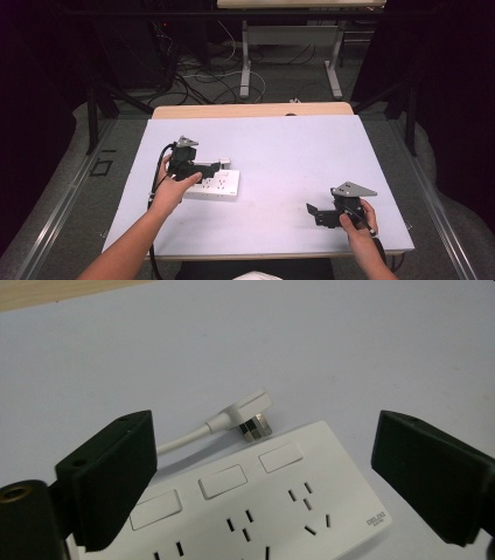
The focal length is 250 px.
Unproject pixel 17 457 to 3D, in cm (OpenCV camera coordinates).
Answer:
(-16.6, 2.7, 18.2)

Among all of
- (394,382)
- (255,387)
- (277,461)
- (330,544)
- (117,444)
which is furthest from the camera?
(394,382)

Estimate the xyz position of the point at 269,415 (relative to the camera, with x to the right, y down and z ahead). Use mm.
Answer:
(19, -4, 221)

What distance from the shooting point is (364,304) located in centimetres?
32.6

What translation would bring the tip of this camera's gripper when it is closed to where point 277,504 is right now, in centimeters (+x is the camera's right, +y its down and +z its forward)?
(0.9, 4.6, 4.5)

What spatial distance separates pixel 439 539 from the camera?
0.603 ft

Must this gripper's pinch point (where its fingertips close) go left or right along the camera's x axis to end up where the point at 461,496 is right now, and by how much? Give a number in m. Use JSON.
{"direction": "right", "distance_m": 0.047}

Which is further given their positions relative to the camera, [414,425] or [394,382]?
[394,382]

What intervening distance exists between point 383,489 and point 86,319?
321 millimetres

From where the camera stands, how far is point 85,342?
0.802 ft

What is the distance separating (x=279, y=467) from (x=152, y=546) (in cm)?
9.0

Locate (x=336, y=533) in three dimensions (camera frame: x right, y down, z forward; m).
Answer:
(0.054, 0.068, 0.152)

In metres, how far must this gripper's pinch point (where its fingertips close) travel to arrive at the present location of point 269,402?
0.08

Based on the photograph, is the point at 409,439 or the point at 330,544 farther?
the point at 330,544

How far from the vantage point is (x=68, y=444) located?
0.19 m

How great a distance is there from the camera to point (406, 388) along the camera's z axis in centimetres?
25.8

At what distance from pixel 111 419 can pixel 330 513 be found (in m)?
0.18

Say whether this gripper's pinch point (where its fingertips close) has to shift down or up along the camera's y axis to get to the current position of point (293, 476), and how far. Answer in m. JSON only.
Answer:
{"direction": "down", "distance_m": 0.030}

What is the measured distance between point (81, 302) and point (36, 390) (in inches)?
4.64

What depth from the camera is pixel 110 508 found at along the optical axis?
0.07m

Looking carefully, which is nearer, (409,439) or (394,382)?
(409,439)

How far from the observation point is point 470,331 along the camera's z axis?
32.8cm

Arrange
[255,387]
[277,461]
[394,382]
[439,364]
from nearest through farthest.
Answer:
[277,461]
[255,387]
[394,382]
[439,364]

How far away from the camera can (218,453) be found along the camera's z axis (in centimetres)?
20.0

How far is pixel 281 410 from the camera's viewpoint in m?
0.23

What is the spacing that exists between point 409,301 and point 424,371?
0.13 metres
